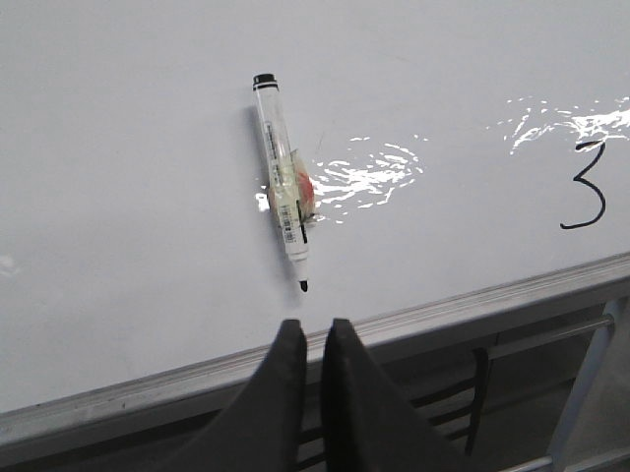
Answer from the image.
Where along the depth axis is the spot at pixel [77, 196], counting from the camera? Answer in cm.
29.2cm
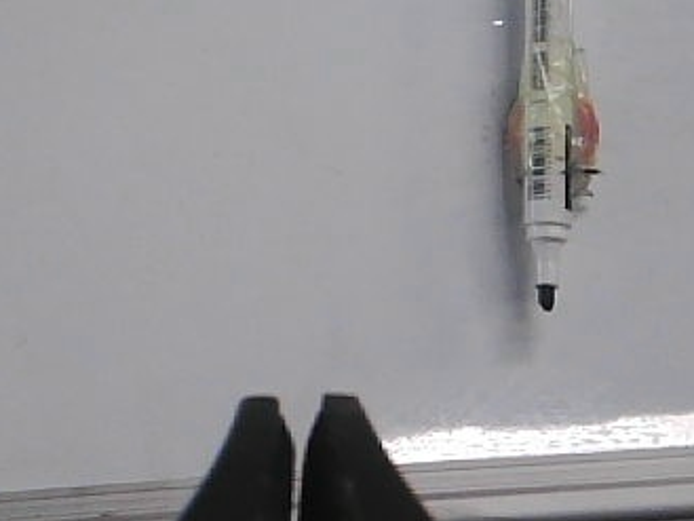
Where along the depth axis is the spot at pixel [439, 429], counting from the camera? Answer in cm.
32.6cm
